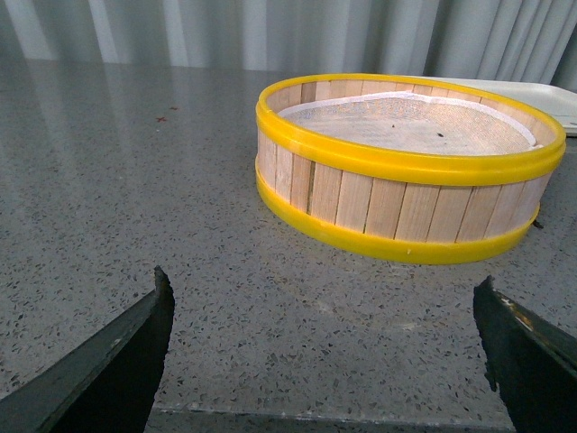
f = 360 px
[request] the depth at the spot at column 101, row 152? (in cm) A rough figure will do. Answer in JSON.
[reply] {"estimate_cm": 34}
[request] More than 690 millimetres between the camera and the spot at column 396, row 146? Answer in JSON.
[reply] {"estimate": false}
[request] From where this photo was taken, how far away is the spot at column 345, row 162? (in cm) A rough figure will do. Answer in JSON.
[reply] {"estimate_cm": 20}
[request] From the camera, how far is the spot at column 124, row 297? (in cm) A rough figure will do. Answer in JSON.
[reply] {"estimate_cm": 18}
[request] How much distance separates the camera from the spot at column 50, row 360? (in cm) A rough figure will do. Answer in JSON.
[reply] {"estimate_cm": 15}
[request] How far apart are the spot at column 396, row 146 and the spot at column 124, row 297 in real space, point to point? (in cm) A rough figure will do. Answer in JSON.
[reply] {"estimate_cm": 23}
